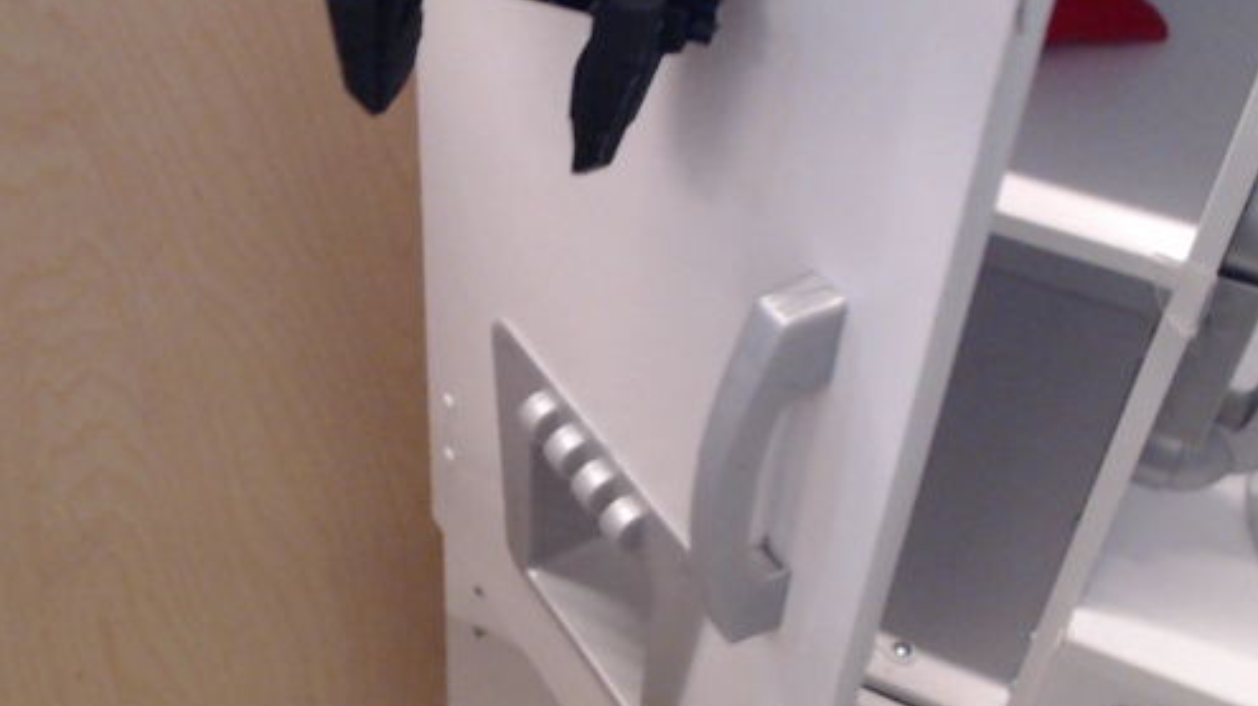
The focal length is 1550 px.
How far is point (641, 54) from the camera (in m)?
0.34
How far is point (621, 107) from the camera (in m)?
0.35
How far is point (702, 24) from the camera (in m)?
0.34
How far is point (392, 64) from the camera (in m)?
0.39
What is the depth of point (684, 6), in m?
0.34
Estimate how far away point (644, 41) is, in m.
0.34
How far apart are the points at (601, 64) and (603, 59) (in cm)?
0.2
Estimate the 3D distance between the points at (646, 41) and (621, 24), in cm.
0.7
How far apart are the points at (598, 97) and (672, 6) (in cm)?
2.7
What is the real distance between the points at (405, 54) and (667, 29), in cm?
7.6
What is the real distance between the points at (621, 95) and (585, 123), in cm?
1.3
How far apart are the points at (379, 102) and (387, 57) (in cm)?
1.2
